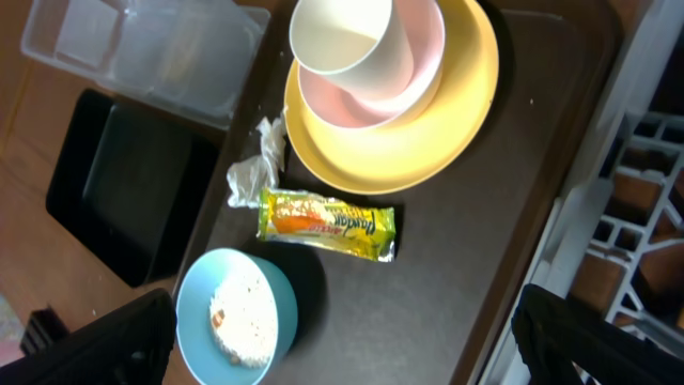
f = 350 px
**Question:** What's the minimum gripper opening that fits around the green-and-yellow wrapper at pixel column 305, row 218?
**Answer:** Probably around 0.042 metres.

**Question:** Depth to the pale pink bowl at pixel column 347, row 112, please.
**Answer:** 0.292 metres from the camera.

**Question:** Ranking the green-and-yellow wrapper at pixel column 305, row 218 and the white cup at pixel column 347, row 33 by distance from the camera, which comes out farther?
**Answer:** Probably the green-and-yellow wrapper.

